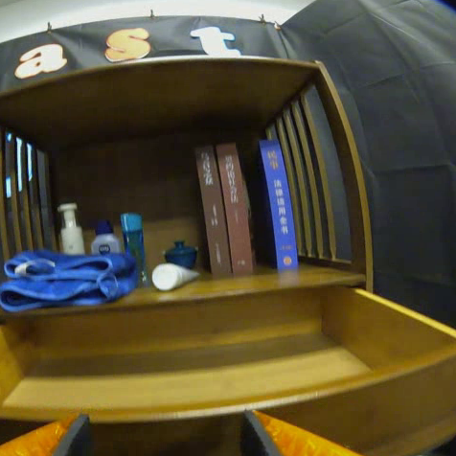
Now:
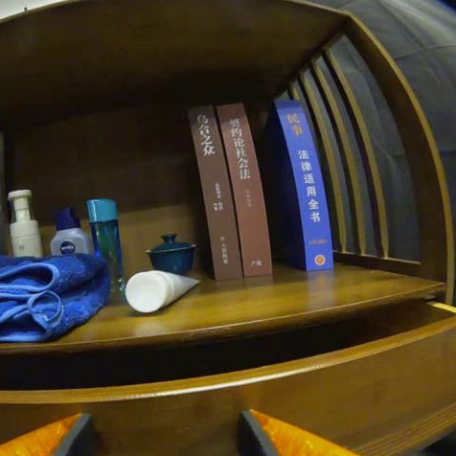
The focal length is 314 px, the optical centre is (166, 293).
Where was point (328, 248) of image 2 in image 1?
[293, 252]
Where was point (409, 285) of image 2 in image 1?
[342, 276]
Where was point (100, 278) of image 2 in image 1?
[132, 270]
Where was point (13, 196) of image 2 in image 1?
[64, 208]
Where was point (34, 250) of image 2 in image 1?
[80, 249]
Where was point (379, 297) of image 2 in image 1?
[320, 283]
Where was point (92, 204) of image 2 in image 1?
[124, 217]
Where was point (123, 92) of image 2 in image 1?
[145, 127]
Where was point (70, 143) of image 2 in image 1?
[103, 165]
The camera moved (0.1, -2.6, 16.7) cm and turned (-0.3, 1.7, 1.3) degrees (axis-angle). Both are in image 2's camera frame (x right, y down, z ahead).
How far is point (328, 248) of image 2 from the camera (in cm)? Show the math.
Match in image 1: (293, 252)
Lens distortion: too large to triangulate
Depth ≈ 36.1 cm
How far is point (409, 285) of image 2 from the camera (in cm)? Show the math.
Match in image 1: (342, 276)
Lens distortion: too large to triangulate
Depth ≈ 23.0 cm
